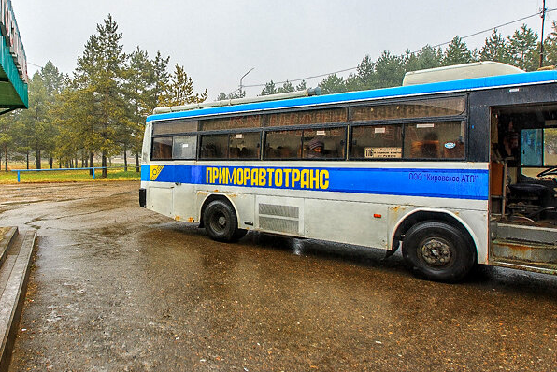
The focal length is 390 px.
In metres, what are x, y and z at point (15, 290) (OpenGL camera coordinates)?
(-3.47, -1.38, -4.67)

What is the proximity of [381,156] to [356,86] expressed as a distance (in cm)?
5436

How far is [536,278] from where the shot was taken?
24.4 feet

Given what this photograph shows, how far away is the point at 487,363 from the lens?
4.27 meters

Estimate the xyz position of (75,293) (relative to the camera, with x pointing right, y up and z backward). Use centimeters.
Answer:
(-287, -151, -515)

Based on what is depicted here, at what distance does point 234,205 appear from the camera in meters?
8.70

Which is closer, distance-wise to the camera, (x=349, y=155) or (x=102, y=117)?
(x=349, y=155)

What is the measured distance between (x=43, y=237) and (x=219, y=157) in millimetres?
4645

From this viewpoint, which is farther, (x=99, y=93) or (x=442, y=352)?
(x=99, y=93)

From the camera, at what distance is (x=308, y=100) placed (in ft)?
25.7

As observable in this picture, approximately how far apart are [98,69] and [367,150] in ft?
104

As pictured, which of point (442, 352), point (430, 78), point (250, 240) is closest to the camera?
point (442, 352)

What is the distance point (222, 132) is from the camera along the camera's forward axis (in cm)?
873

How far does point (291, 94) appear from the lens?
8.10 metres

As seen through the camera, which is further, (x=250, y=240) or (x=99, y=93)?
(x=99, y=93)

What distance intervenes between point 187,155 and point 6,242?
4344 mm

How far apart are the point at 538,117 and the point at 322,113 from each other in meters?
3.54

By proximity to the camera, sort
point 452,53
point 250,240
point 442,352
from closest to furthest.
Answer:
point 442,352
point 250,240
point 452,53

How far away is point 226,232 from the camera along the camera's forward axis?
348 inches

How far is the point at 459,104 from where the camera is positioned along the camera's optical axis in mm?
6618

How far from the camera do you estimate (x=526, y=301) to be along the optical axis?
618cm

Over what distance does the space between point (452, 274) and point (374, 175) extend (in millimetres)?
1853

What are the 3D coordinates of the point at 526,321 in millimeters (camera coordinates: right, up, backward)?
(2786, -1553, -5413)
